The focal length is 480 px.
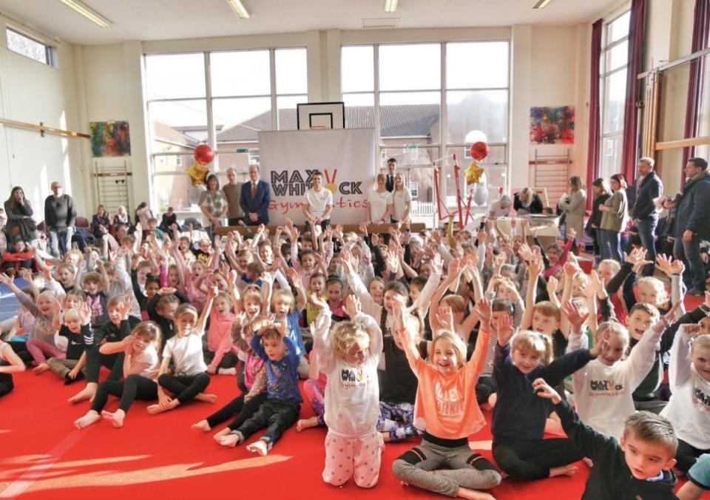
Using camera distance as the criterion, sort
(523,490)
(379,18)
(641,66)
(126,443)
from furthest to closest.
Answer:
(379,18), (641,66), (126,443), (523,490)

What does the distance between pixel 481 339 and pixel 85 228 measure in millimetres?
10757

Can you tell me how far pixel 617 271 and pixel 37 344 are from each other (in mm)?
4676

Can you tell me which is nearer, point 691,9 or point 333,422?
point 333,422

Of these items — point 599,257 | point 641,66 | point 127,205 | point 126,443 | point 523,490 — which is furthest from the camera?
point 127,205

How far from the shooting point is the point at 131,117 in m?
11.9

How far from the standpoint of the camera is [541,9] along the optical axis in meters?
10.0

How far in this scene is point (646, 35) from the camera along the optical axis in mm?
8438

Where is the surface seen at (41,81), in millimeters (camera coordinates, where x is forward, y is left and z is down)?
(10844, 7101, -3806)

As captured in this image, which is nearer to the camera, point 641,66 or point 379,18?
point 641,66

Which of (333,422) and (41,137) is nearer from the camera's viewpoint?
(333,422)

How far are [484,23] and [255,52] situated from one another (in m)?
5.41

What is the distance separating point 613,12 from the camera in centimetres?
978

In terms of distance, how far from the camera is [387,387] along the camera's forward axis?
2.86 m

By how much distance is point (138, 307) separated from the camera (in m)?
4.32

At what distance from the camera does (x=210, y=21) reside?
1031cm

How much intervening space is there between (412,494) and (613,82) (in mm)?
10410

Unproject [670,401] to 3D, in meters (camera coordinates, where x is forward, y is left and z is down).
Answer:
(2.30, -1.52, 0.73)

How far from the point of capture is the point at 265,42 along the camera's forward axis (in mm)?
11398

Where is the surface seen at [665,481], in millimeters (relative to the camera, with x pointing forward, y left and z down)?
(1519, -983, 732)

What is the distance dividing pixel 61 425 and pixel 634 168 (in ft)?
30.7

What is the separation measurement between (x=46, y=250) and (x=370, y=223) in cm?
534

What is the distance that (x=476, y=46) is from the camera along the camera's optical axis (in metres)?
11.3
